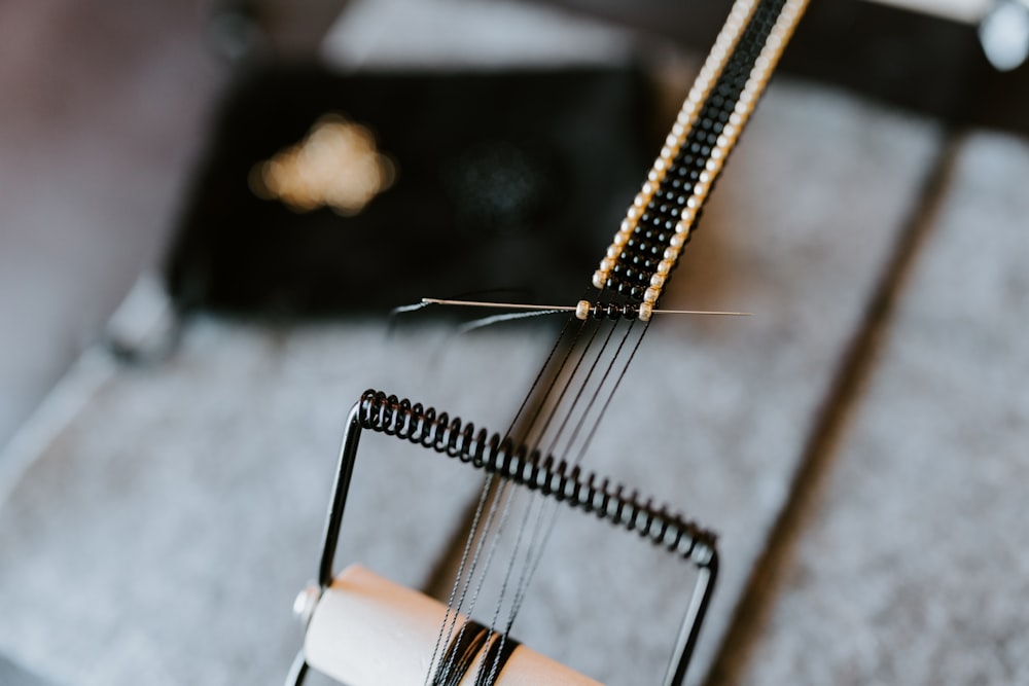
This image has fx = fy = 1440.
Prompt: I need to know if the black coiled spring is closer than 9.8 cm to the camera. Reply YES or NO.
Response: NO

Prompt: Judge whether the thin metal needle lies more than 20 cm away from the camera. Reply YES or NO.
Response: YES

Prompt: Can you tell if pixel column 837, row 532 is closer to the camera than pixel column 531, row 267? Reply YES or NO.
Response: YES

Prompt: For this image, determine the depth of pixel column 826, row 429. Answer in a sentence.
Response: That's 30.8 cm.

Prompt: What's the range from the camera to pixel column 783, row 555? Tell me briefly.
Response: Maybe 29.0 cm.

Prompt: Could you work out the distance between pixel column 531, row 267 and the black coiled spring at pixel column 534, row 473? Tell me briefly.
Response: Best guess: 11.7 cm.

